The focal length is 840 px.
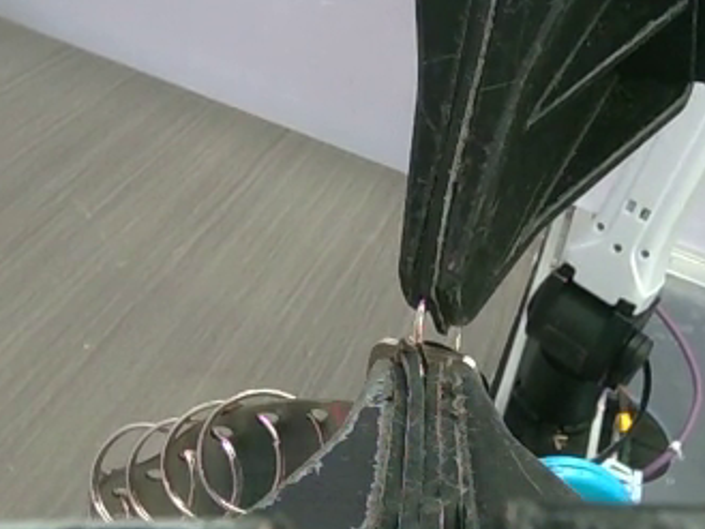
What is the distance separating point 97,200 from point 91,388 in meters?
0.221

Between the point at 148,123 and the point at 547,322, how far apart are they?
0.494 m

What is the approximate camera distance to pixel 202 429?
1.911 ft

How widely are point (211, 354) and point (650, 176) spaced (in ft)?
1.145

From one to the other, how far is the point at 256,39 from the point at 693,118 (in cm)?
55.0

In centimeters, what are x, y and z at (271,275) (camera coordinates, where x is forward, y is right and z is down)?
(73.8, -6.8, 0.9)

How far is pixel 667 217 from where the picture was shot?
51.7 centimetres

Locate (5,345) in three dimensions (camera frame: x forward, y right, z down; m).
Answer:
(0.627, -0.246, 0.058)

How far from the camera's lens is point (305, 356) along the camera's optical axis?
0.670 meters

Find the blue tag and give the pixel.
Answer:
[586, 476]

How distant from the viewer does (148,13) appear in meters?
0.945

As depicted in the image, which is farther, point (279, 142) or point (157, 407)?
point (279, 142)

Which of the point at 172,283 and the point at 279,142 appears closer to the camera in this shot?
the point at 172,283

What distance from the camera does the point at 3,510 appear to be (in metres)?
0.529

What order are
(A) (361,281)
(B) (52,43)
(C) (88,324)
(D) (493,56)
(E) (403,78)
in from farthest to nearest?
(B) (52,43) > (E) (403,78) > (A) (361,281) > (C) (88,324) > (D) (493,56)

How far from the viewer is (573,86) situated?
0.152m

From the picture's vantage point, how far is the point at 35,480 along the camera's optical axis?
0.547 m

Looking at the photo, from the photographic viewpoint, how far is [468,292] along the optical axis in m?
0.150
